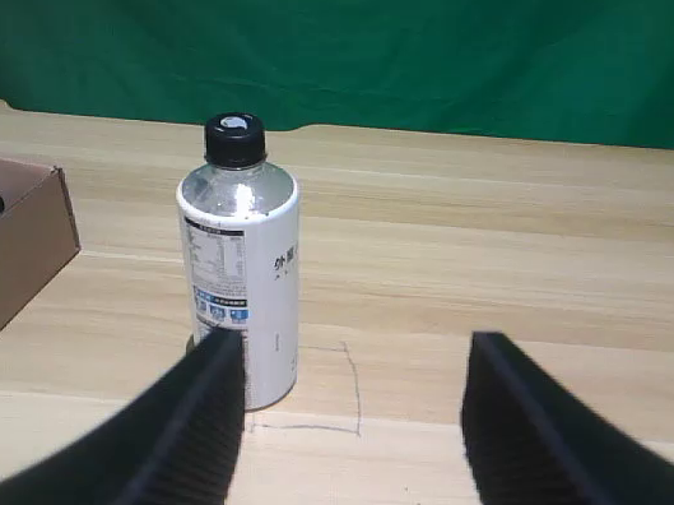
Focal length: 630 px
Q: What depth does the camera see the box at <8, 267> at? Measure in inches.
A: Depth: 17.6 inches.
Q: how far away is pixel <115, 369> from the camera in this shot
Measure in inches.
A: 17.1 inches from the camera.
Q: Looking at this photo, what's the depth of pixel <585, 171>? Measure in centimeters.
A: 67.0 centimeters, roughly.
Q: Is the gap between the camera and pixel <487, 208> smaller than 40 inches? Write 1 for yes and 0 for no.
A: 1
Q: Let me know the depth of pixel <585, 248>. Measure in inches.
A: 22.1 inches.
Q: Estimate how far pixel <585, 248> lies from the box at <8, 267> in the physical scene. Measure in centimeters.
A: It comes to 46.5 centimeters.
